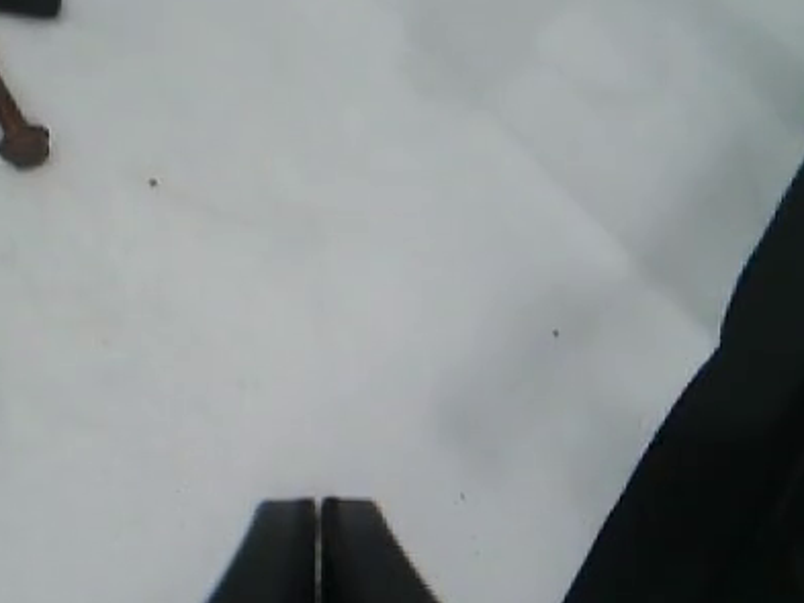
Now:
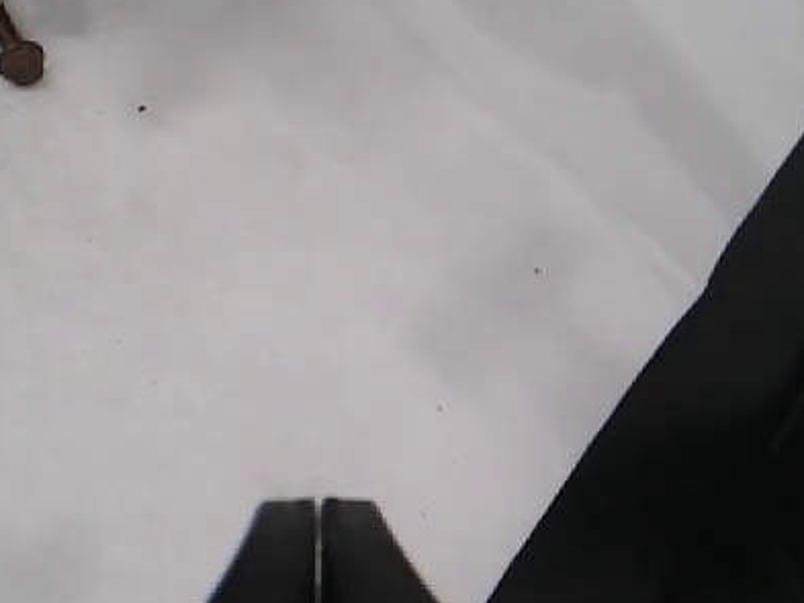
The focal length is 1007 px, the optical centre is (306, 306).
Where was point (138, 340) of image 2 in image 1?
[159, 456]
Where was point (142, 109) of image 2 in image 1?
[153, 183]
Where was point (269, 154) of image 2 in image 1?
[285, 225]
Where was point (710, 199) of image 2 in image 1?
[723, 236]
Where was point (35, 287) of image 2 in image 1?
[50, 405]
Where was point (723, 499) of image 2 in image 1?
[730, 570]
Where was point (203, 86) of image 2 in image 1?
[214, 149]
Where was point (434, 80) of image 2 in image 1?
[451, 121]
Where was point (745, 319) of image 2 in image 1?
[754, 369]
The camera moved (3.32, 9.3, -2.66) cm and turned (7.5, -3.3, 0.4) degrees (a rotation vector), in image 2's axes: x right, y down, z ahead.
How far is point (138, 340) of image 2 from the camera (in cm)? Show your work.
Match in image 1: (159, 456)
Lens distortion: small
With the camera's turn undone = (159, 456) rotated by (-7.5, 3.3, -0.4) degrees = (216, 594)
Shift in y = 594 − 340 = 254 px
Pixels from centre = 594 − 306 = 288 px
Depth = (focal length × move down − pixels from centre × move ahead) ÷ shift = (1007 × 9.3 − 288 × (-2.66)) ÷ 254 = (9365.1 − (-766.08)) ÷ 254 = 10131.18 ÷ 254 = 39.9 cm
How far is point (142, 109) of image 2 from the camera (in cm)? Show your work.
Match in image 1: (153, 183)
Lens distortion: small
With the camera's turn undone = (153, 183) rotated by (-7.5, 3.3, -0.4) degrees = (212, 317)
Shift in y = 317 − 109 = 208 px
Pixels from centre = 317 − 306 = 11 px
Depth = (focal length × move down − pixels from centre × move ahead) ÷ shift = (1007 × 9.3 − 11 × (-2.66)) ÷ 208 = (9365.1 − (-29.26)) ÷ 208 = 9394.36 ÷ 208 = 45.2 cm
